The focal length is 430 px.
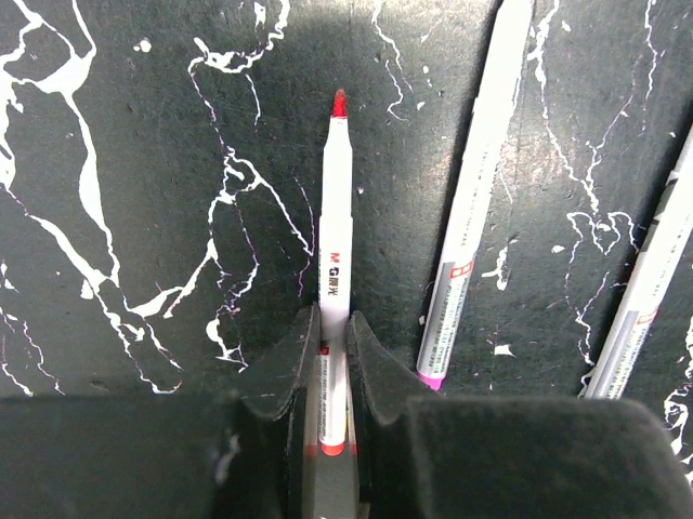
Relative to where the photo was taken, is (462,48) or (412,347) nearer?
(462,48)

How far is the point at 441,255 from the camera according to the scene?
5.47 inches

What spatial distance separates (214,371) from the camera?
6.35 inches

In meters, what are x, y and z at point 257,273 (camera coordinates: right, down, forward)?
(-0.027, 0.004, 0.142)

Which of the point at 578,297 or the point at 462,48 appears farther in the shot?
the point at 578,297

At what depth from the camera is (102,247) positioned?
0.138m

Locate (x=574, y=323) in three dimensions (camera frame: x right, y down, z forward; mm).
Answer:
(85, 22, 151)

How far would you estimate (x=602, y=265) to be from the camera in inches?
5.54

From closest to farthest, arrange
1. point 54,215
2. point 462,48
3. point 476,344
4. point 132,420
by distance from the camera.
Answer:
point 132,420 → point 462,48 → point 54,215 → point 476,344

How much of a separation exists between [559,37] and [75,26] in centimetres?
12.6

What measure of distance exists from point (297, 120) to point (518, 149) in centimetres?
6.5

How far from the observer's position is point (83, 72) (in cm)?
11.4

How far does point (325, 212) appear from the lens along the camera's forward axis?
12.8 centimetres

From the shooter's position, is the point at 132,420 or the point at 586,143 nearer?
the point at 132,420

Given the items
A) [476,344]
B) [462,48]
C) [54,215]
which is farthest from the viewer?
[476,344]

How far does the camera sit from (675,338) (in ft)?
0.507

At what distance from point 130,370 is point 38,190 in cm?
7.2

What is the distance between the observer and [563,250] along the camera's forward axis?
0.453ft

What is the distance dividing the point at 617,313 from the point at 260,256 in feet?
0.406

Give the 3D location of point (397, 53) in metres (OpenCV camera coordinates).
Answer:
(0.016, -0.055, 0.112)

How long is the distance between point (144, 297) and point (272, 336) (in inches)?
1.82

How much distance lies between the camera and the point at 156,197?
130 mm

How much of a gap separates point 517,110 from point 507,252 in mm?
44
